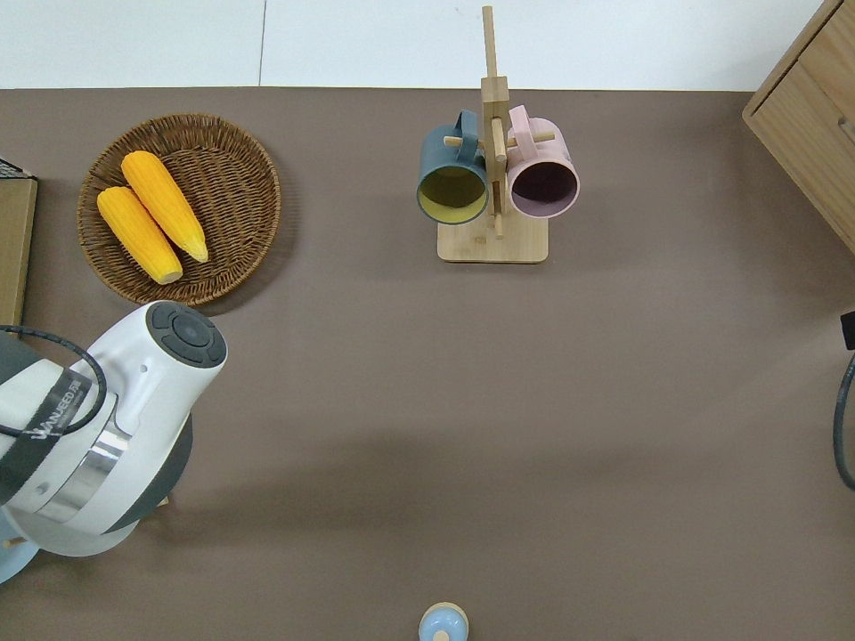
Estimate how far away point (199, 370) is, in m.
0.482
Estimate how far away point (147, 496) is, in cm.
44.9
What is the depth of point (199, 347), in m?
0.490
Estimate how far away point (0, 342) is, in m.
0.411
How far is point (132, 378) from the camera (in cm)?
45.9
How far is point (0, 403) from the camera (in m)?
0.393
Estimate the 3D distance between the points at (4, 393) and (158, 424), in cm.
9.3
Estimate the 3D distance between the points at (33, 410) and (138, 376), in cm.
6.7
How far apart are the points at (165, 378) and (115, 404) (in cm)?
3.6
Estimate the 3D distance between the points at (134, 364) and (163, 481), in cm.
9.0
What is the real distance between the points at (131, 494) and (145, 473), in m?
0.016
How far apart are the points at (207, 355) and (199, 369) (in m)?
0.015
